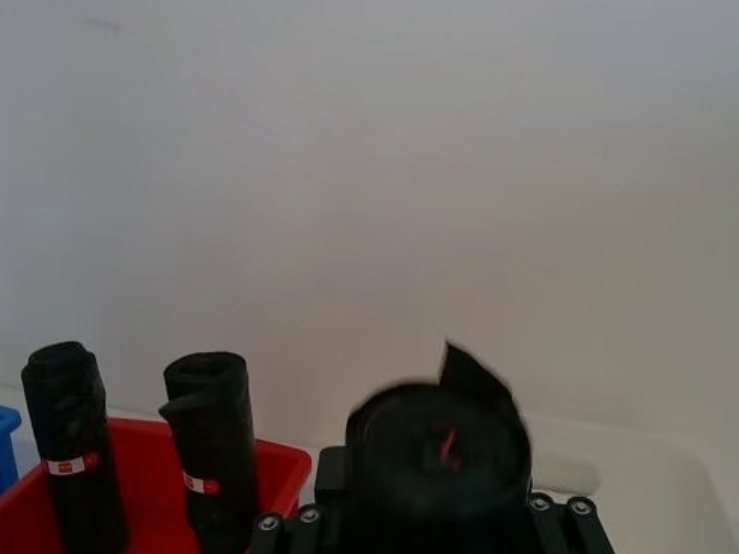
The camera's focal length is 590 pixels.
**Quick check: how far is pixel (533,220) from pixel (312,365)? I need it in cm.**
22.3 cm

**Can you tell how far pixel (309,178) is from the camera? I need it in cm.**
45.1 cm

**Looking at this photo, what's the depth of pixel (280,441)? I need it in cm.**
54.9 cm

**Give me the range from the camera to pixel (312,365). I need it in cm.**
51.0 cm

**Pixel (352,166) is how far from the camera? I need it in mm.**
438 mm

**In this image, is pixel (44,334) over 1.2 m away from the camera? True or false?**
False

